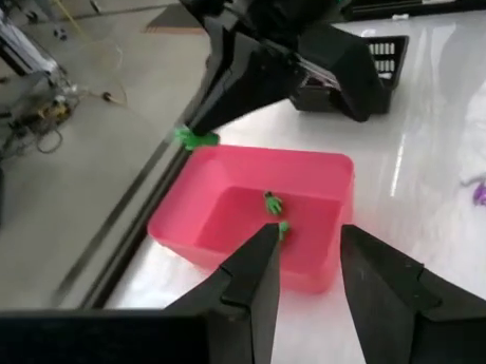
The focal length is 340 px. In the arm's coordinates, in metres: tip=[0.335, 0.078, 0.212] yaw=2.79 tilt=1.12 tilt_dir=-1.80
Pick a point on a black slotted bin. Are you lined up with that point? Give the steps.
Black slotted bin: pixel (397, 57)
Going straight down, the gripper lands: below the image
Gap right in the image ~ 0.109 m
Gap up in the image ~ 0.368 m
Image right, in the arm's axes = (cos(yaw), sin(yaw)) = (cos(2.79), sin(2.79)) = (-0.939, 0.344)
Image up, in the arm's axes = (-sin(yaw), cos(yaw)) = (-0.344, -0.939)
Move = gap right * image right + gap up * image up = 0.109 * (-0.939, 0.344) + 0.368 * (-0.344, -0.939) = (-0.229, -0.308) m
New position = tip + move = (0.335, 0.078) + (-0.229, -0.308) = (0.106, -0.230) m
Length of the move = sqrt((-0.229)**2 + (-0.308)**2) = 0.384 m
Lined up (within 0.02 m)? 0.384 >= 0.02, so no
